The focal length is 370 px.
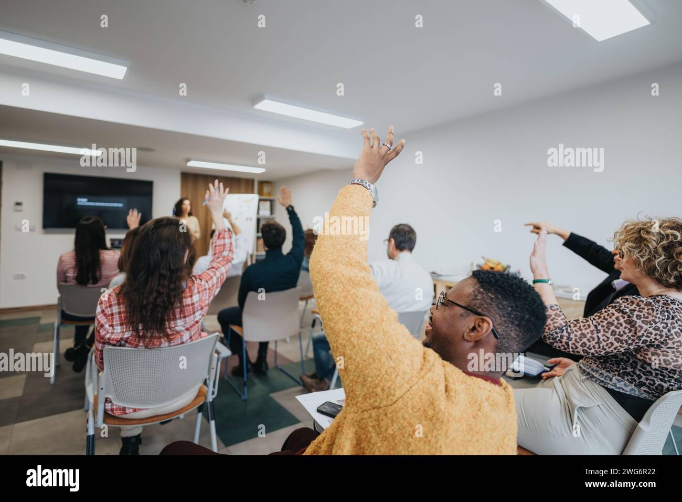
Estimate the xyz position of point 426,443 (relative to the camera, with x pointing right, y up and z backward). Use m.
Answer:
(0.15, -0.34, -0.65)

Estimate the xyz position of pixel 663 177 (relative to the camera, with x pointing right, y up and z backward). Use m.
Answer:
(2.68, 0.61, -3.07)

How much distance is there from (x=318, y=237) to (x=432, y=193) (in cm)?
468

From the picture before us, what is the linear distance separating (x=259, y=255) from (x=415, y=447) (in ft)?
27.9

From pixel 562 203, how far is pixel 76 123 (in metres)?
5.11

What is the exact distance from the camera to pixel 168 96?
13.3ft

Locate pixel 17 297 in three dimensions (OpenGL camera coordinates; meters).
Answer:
(-5.23, -0.76, -5.97)

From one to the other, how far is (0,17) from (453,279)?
177 inches

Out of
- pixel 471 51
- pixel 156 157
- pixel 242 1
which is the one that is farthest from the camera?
pixel 156 157

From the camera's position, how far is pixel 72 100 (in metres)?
3.61

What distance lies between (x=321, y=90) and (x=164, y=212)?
16.9 ft

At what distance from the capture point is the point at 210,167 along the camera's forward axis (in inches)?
277

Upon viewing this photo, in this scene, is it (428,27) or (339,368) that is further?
(428,27)

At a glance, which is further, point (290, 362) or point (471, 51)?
point (290, 362)

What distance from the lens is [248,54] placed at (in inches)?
117

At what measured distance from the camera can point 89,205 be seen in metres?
6.54

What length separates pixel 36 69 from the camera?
11.1 ft

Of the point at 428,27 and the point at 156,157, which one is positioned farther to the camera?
the point at 156,157

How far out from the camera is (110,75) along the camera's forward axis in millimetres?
3357

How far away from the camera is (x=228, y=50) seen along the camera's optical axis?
2.90 m

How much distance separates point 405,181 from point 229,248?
393cm

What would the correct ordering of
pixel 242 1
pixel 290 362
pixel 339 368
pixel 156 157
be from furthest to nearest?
pixel 156 157
pixel 290 362
pixel 242 1
pixel 339 368

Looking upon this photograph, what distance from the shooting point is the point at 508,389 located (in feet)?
2.59
